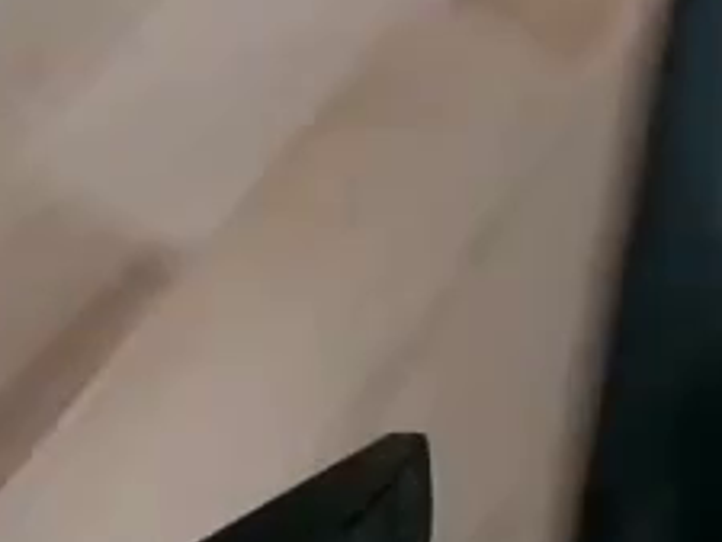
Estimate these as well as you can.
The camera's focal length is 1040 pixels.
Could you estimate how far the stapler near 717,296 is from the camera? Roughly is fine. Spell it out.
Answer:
thirteen centimetres
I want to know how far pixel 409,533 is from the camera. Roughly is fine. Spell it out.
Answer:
ten centimetres
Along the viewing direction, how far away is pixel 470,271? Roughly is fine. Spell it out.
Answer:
nineteen centimetres
